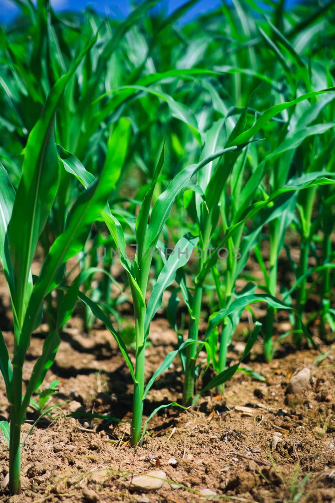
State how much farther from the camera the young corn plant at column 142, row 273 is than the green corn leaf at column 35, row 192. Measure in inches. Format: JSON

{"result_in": 5}

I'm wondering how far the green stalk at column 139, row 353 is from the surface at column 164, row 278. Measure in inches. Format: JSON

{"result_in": 5}

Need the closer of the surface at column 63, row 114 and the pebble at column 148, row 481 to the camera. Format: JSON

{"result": "pebble at column 148, row 481"}

